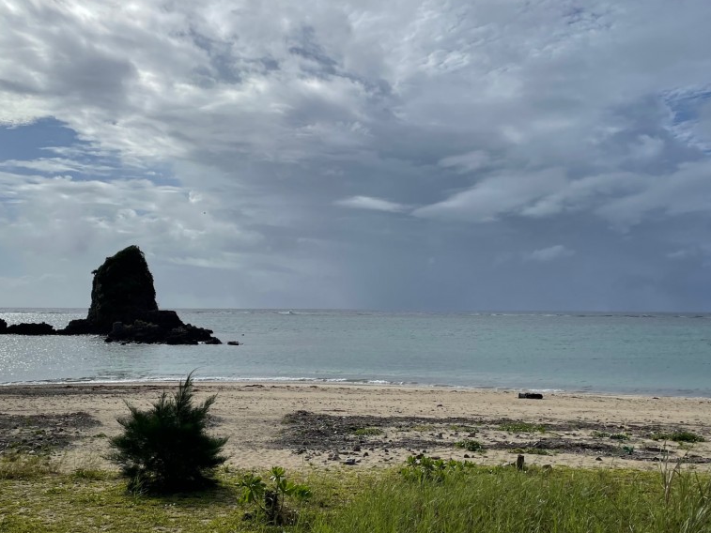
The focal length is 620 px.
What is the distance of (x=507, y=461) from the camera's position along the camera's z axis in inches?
543

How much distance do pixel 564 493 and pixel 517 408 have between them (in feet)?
59.7

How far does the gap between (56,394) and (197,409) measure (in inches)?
777

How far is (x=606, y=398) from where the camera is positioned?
104ft

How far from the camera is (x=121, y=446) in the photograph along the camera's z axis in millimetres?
10210

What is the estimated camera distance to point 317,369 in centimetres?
4670

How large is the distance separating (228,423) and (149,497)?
9895 millimetres

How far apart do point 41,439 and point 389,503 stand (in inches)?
447

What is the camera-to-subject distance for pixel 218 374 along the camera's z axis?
4194 centimetres

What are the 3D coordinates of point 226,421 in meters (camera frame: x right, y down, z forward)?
(-4.15, 5.03, 19.65)

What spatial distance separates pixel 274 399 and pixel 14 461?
16.2 m

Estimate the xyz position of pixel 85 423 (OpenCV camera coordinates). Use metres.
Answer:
(-8.43, 4.92, 18.67)

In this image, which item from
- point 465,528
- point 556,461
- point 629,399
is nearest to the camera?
point 465,528

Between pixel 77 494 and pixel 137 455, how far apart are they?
3.58 ft

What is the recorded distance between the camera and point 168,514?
28.0ft

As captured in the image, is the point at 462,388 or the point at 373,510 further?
the point at 462,388

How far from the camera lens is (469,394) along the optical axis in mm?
31896

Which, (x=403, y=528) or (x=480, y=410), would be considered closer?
(x=403, y=528)

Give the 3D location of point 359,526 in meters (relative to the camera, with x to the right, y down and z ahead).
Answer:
(0.04, 3.11, 7.35)

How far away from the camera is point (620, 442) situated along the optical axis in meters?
17.8

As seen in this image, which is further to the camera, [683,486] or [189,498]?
[189,498]

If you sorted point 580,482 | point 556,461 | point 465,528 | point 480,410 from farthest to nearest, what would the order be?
point 480,410, point 556,461, point 580,482, point 465,528

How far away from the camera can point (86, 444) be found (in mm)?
15000
